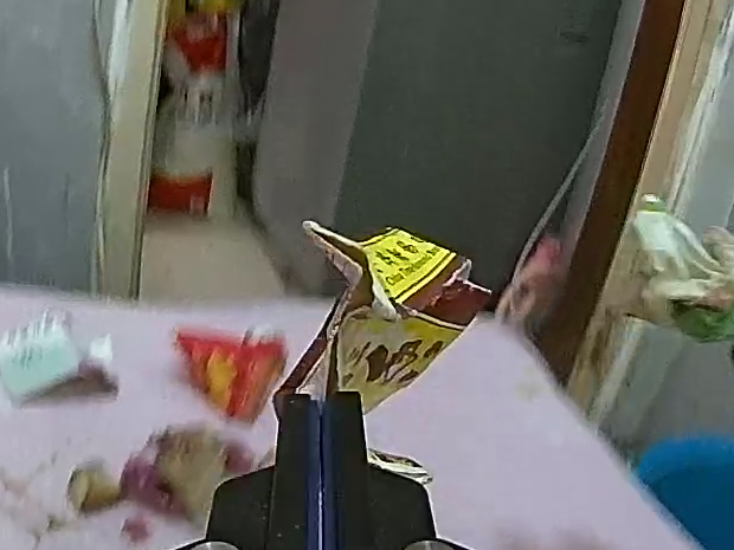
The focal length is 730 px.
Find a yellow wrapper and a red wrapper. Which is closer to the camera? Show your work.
Yellow wrapper: pixel (396, 331), depth ≈ 14.0 cm
Red wrapper: pixel (230, 367), depth ≈ 29.3 cm
Compare the depths: 14.0 < 29.3
Answer: yellow wrapper
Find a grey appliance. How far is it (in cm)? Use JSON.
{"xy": [431, 59], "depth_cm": 115.3}
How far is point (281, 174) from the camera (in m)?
1.489
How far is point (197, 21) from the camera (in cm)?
158.5
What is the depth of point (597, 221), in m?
1.041
